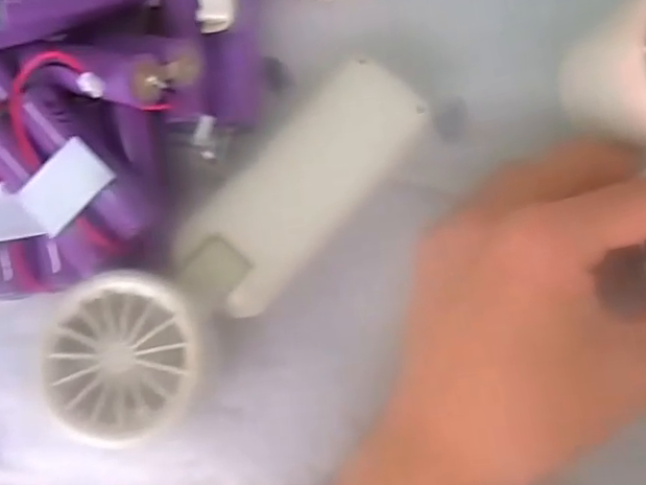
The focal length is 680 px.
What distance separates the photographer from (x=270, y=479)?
0.856 feet

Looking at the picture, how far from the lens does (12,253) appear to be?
0.253 meters

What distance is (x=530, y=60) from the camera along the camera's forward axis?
0.891 ft

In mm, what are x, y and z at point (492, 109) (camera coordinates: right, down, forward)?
(67, -53, 272)

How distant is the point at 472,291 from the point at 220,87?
122mm

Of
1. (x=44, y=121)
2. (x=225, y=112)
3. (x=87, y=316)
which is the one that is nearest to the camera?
(x=87, y=316)

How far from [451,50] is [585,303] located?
12.0cm

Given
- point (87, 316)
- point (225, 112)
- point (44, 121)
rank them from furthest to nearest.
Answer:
point (225, 112) > point (44, 121) > point (87, 316)

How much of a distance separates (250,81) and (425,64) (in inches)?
2.79

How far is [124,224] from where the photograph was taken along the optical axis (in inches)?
9.24

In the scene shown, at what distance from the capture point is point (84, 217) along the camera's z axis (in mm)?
235

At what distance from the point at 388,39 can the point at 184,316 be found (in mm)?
142

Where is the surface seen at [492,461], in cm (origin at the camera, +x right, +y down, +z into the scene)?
(5.0, 6.5, 21.0)

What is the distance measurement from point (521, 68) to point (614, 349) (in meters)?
0.118

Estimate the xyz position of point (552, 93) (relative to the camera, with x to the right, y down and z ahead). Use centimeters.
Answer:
(8.9, -5.8, 26.8)

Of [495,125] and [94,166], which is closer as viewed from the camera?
[94,166]

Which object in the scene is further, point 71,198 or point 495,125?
point 495,125

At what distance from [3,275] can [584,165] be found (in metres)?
0.217

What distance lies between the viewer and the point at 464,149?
0.271 m

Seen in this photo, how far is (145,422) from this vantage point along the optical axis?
0.211 meters

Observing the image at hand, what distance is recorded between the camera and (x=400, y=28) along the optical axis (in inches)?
10.94

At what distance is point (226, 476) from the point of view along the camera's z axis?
0.864ft
